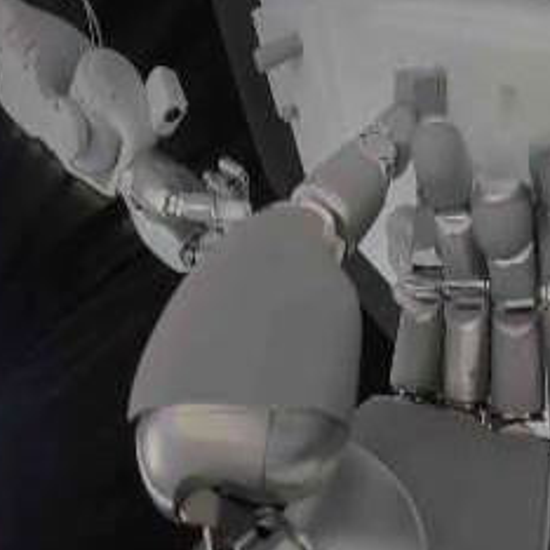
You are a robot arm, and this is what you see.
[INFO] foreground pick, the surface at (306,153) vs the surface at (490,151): The surface at (490,151).
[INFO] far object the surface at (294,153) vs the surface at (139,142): The surface at (294,153).
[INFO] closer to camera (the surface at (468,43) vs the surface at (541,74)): The surface at (541,74).
